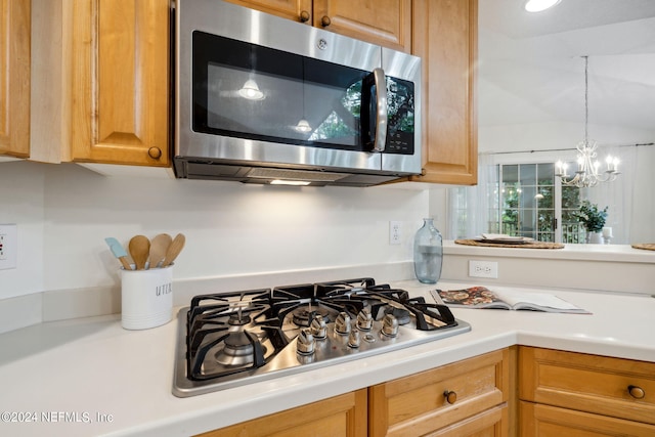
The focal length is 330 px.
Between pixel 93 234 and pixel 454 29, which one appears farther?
pixel 454 29

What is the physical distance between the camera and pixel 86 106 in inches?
30.7

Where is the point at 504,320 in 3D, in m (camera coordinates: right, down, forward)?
(0.55, 0.32, 1.02)

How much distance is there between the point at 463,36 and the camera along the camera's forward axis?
1312mm

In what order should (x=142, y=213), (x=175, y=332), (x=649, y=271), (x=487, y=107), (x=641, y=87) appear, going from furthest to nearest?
(x=487, y=107), (x=641, y=87), (x=649, y=271), (x=142, y=213), (x=175, y=332)

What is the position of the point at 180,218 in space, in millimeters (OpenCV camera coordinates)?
(-523, 0, 1159)

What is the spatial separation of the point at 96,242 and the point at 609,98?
5.33 m

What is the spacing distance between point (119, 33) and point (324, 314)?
93cm

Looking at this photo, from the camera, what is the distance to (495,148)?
5.45m

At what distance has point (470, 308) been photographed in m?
1.15

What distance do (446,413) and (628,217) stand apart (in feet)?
19.1

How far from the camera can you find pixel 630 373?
86 cm

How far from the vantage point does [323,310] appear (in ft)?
3.47

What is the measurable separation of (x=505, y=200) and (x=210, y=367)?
576cm

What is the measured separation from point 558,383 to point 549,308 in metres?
0.29

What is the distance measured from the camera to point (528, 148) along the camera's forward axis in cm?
526

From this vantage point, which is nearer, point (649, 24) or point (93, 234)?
point (93, 234)

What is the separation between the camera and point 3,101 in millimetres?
664

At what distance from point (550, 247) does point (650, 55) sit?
2.62m

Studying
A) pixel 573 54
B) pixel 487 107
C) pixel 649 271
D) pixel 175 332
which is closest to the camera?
pixel 175 332

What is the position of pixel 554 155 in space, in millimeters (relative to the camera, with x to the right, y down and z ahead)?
(3572, -1000, 5133)

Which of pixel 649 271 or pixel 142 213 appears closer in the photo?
pixel 142 213

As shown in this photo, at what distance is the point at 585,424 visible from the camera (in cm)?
88
